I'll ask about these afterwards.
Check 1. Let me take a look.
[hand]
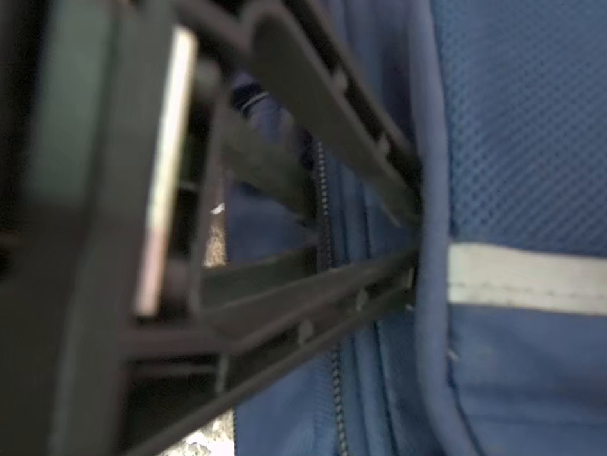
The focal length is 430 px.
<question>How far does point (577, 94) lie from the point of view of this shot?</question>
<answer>80 mm</answer>
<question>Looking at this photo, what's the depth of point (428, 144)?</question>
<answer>82 mm</answer>
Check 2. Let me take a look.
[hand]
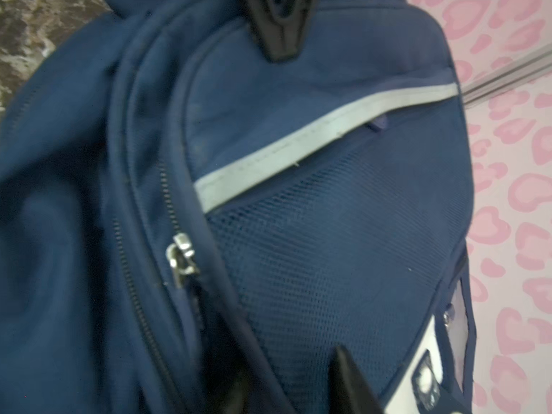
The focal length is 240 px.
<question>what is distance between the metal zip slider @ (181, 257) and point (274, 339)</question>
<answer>37 mm</answer>
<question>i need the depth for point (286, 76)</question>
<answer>90 mm</answer>
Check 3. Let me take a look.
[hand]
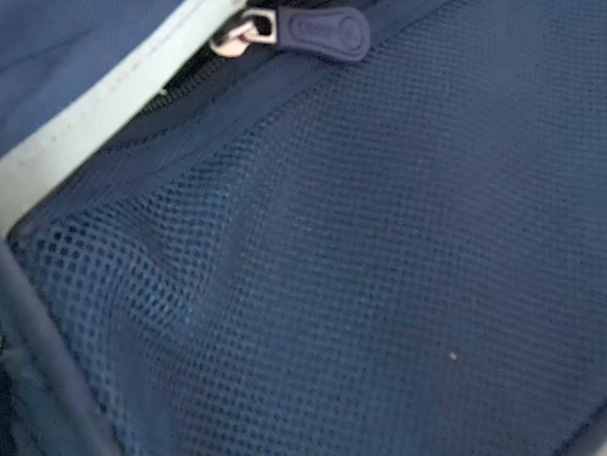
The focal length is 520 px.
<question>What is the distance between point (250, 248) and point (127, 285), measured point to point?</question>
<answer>31 mm</answer>
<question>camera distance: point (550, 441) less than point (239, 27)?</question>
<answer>no</answer>
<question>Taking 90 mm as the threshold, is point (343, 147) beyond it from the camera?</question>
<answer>yes</answer>
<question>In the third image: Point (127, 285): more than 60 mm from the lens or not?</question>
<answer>yes</answer>
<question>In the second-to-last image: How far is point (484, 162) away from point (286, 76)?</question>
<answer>597 mm</answer>
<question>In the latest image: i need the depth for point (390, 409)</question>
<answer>118 mm</answer>
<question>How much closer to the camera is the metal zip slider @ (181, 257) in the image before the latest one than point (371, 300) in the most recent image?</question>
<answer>52 mm</answer>
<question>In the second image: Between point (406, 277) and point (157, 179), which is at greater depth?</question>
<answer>point (406, 277)</answer>
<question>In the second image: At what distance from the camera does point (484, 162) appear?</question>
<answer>488 mm</answer>
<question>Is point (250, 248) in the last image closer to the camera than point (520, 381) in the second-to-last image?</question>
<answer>yes</answer>
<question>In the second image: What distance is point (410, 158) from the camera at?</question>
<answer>137 mm</answer>
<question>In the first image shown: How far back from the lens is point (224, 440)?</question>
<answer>183 mm</answer>
